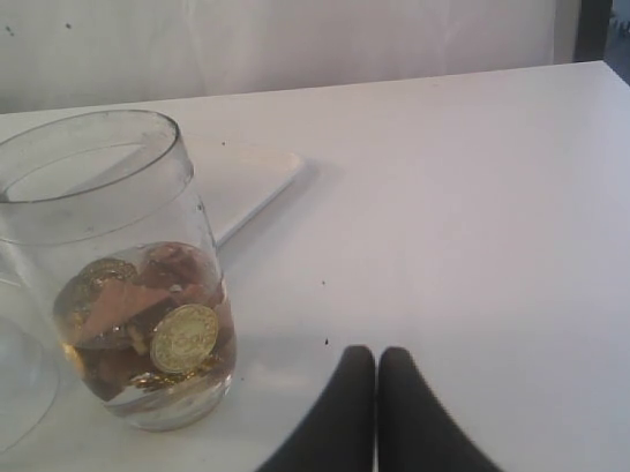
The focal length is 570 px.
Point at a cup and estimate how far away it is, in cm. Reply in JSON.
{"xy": [106, 237], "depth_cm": 22.1}
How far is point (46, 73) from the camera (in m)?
0.711
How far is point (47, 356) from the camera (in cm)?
35.6
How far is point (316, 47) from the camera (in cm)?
70.3
